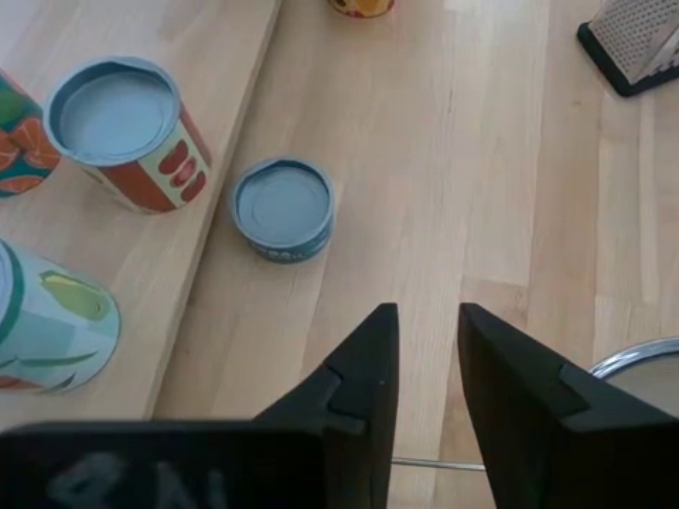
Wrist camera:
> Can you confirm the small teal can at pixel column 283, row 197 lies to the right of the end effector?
No.
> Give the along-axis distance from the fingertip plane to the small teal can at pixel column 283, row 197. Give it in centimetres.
19.7 cm.
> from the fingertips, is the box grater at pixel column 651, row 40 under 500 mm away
Yes.
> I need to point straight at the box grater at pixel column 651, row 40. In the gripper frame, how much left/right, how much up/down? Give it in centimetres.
Right by 18.6 cm / up by 8.7 cm.
